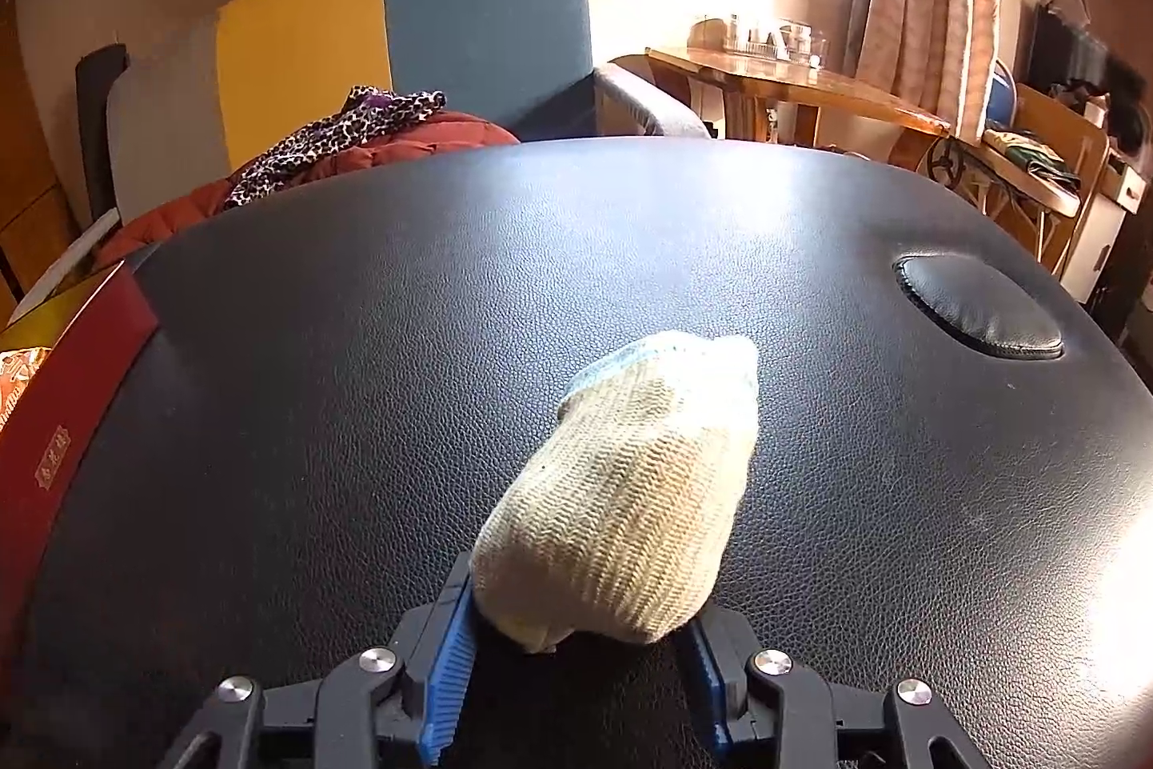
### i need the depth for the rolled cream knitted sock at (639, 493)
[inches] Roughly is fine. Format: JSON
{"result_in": 3}

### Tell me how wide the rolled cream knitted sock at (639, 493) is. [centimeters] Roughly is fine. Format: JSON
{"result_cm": 4}

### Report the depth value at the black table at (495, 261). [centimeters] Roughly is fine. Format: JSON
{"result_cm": 25}

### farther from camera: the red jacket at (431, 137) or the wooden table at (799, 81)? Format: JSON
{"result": "wooden table"}

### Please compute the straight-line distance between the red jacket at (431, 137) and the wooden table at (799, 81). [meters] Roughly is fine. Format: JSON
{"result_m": 0.64}

